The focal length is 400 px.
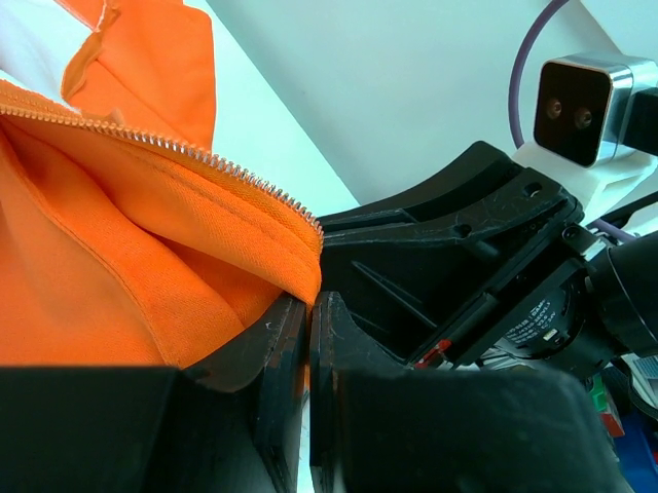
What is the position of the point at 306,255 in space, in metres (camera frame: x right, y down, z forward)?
(-0.006, 0.001, 0.129)

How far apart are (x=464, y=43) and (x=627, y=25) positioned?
0.208 meters

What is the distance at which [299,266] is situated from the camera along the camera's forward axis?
0.414 feet

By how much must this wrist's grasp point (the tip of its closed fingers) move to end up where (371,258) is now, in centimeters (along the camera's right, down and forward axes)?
(2.5, -1.5, 1.5)

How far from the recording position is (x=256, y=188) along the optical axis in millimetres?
122

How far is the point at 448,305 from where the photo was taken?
176 mm

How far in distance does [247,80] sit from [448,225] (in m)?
0.609

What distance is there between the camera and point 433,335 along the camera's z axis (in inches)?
7.06

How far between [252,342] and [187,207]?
0.166 ft

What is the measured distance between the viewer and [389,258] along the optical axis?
0.542 ft

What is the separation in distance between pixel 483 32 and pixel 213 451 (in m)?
0.713

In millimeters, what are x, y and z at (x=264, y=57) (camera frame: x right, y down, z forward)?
(-114, -371, 755)

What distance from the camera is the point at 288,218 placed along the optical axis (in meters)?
0.127

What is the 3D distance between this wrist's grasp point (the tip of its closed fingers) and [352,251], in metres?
0.028

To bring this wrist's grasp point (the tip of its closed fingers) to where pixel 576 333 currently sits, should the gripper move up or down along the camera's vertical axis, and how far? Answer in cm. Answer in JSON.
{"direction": "down", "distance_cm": 2.6}

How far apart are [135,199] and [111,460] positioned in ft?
0.380

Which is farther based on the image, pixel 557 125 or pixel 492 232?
pixel 557 125

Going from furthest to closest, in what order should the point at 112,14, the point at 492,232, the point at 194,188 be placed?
the point at 112,14, the point at 492,232, the point at 194,188

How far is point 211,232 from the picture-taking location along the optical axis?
0.122 m

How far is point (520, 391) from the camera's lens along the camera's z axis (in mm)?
33

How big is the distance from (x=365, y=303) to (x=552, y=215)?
8.3 centimetres

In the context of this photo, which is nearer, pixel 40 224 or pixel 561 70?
pixel 40 224

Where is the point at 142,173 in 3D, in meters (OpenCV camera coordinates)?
(-0.057, -0.025, 0.124)

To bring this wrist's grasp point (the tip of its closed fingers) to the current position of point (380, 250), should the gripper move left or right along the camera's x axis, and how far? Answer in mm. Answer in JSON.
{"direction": "right", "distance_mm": 28}

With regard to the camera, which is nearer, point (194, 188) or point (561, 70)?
point (194, 188)

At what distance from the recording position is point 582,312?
208mm

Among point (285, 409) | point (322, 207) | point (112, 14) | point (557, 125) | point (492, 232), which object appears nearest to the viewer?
point (285, 409)
